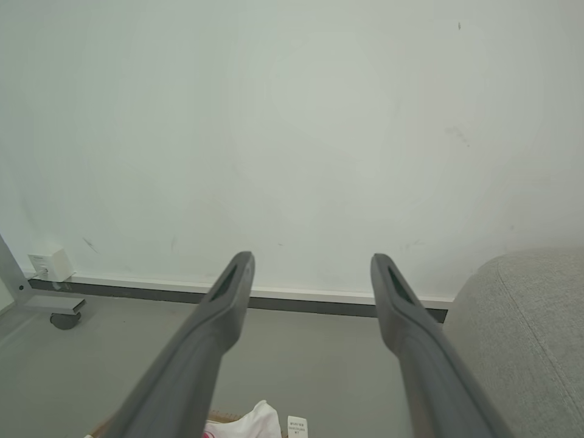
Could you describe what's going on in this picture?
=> Two grey gripper fingers reach forward into a fairly empty part of a room, facing a plain wall. A rounded, fabric-covered piece of furniture stands on the right, and part of a metal frame with a caster wheel shows on the left. At the bottom edge, some pale cloth and a small label with print on it are just peeking into view.
Guess how far the spot located at (51,263) is from the lens. (Unit: cm) Roughly is fine.
=> 84 cm from the camera.
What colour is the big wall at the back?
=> The wall is white, with a few faint scuff marks.
Between the point at (451,264) and the point at (581,132), what's the distance (cm)? Roughly is fine.
=> About 32 cm, straight-line.
Which is closer to where the photo was taken from, the point at (333,66) or the point at (72,28)?
=> The point at (333,66) sits closer.
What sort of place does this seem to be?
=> It looks like an indoor room with a smooth, plain floor.
Distance, the point at (72,28) to the spot located at (51,263) (cm)? Roughly is fine.
=> approx 59 cm
